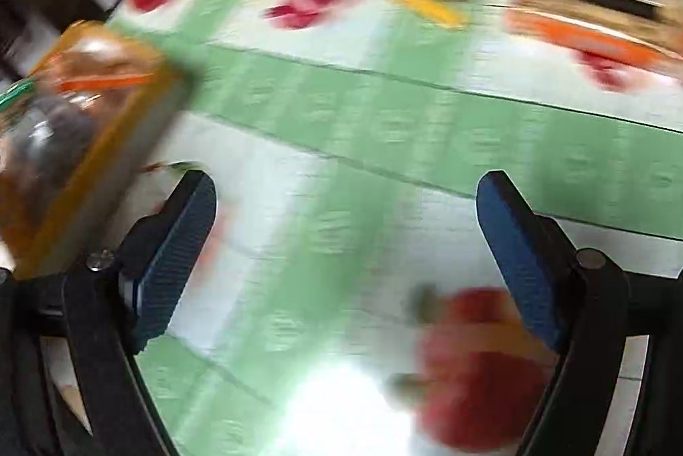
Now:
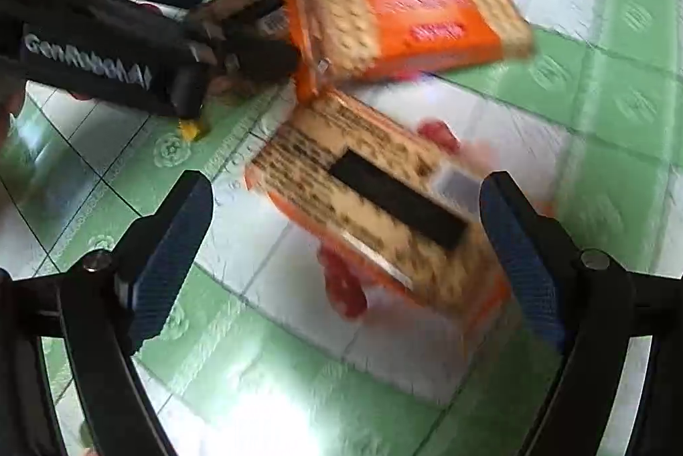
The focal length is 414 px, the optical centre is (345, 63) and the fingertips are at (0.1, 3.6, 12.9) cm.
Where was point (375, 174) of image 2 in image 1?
out of view
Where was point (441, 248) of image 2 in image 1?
[650, 21]
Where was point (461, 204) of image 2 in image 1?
out of view
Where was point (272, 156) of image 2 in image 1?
out of view
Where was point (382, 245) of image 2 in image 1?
[620, 26]
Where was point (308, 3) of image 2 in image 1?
out of view
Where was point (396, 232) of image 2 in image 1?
[623, 18]
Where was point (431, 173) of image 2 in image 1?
out of view
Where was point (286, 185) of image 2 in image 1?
[551, 11]
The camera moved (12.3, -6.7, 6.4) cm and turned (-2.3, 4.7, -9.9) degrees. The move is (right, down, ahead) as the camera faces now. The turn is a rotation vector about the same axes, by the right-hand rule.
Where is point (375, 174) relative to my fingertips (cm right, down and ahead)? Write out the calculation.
Same point in image 1: out of view, so can't triangulate
Estimated depth ≈ 15.2 cm
Right of the camera = (x - centre x) · depth / focal length = (375 - 345) · 15.2 / 414 = 1.1 cm
Down from the camera = (y - centre y) · depth / focal length = (174 - 63) · 15.2 / 414 = 4.1 cm
From the fingertips = (right, down, depth) - fingertips = (1.1, 4.1, 15.2) - (0.1, 3.6, 12.9) = (1.0, 0.5, 2.3) cm
If I closed now, would that point be between the fingertips? no
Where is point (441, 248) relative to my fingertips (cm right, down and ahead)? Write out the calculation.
Same point in image 1: (650, 21)
Lens distortion: noticeable, but triangulation still works here
Without the rotation = (650, 21) rotated by (2.3, -4.7, 9.9) degrees = (605, 55)
Shift in y = 55 - 248 = -193 px
Pixels from centre = 55 - 63 = -8 px
Depth = (focal length · move down - pixels from centre · move ahead) / shift = (414 · (-6.7) - (-8) · 6.4) / (-193) = (-2773.8 - (-51.2)) / (-193) = -2722.6 / (-193) = 14.1 cm
Right of the camera ≈ 3.6 cm
Down from the camera ≈ 6.9 cm
From the fingertips = (right, down, depth) - fingertips = (3.6, 6.9, 14.1) - (0.1, 3.6, 12.9) = (3.5, 3.3, 1.2) cm
If I closed now, would that point be between the fingertips? no
